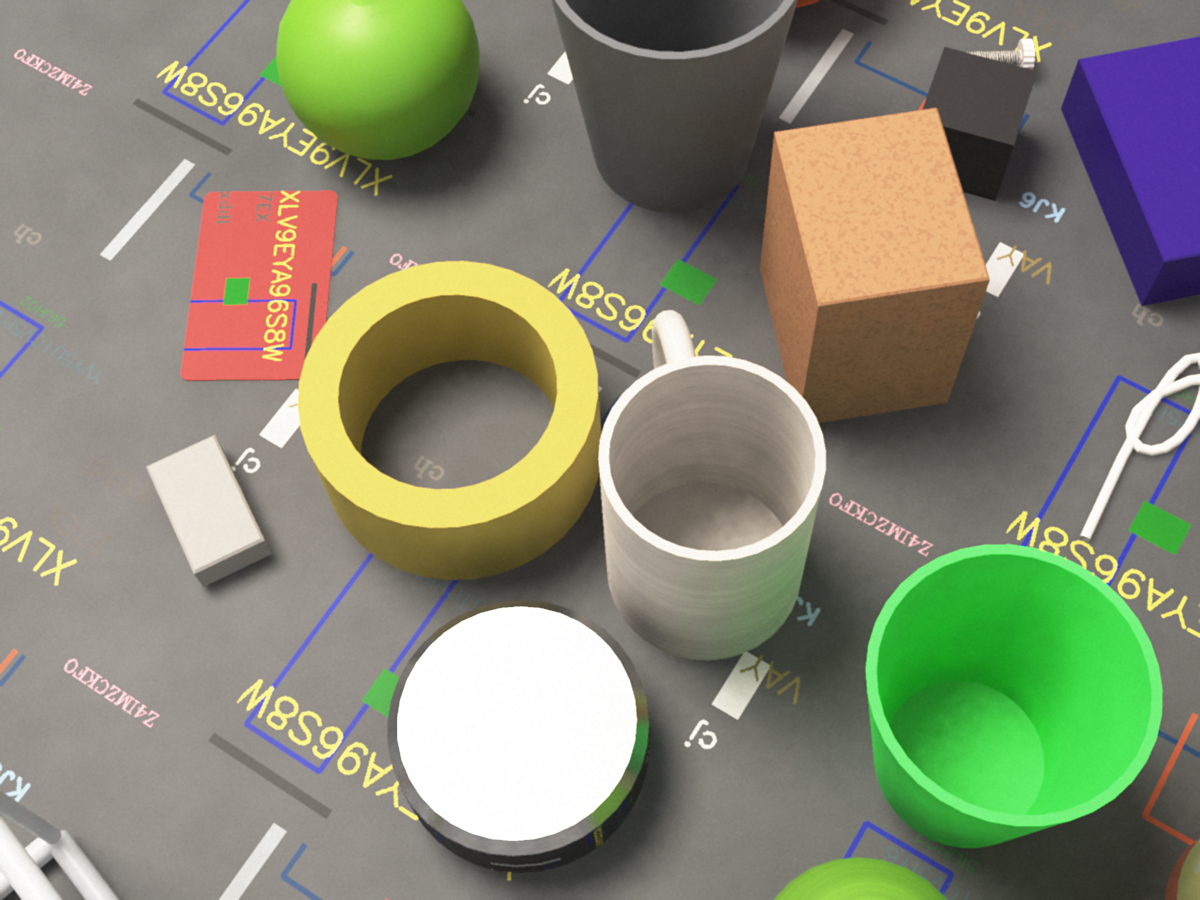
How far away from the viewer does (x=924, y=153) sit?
0.552m

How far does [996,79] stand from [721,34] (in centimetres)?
10.8

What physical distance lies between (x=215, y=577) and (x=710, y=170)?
23.8 cm

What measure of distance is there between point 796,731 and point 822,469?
10.8 cm

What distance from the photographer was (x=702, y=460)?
0.578 meters

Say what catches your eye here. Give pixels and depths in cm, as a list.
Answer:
- mug (707, 491): 59.3 cm

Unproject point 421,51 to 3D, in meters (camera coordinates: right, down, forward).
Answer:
(-0.067, -0.149, 0.610)

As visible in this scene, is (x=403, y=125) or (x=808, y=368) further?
(x=403, y=125)

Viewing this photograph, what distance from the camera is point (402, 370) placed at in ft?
2.020

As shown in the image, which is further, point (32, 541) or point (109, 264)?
point (109, 264)

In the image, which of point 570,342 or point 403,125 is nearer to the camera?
point 570,342

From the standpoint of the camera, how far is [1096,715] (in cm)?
50.6

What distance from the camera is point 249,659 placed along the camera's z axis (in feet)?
1.886

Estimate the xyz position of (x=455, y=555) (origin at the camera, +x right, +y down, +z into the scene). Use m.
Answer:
(-0.050, 0.036, 0.565)

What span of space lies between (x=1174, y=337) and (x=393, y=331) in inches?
11.55

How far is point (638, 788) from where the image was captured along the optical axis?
1.760ft

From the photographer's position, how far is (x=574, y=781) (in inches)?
20.36

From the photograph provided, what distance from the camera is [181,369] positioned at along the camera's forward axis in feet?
2.052
